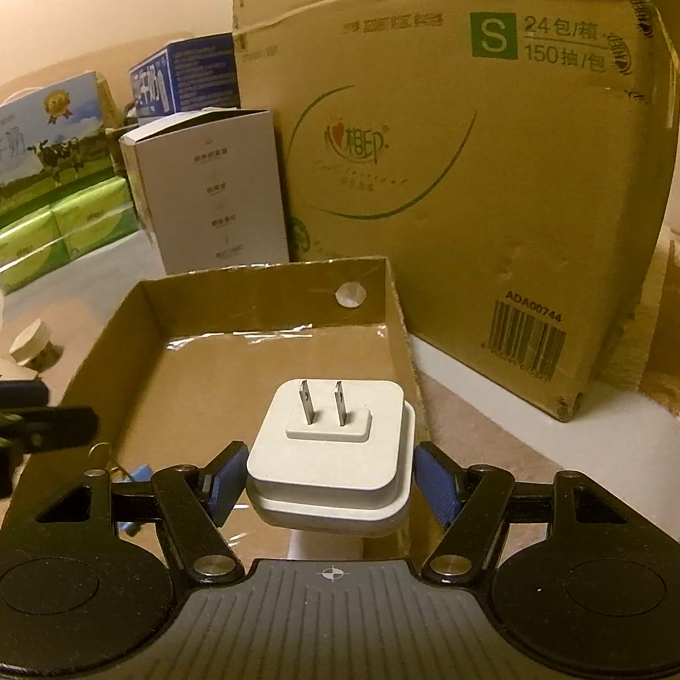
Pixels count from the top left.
A person stands in front of the camera, facing it. Which of their hands, left or right, is nearer to the brown box at column 181, row 374?
=> right
Is the strip of image to the left of the brown box at column 181, row 374 narrower than the strip to its right?
=> yes
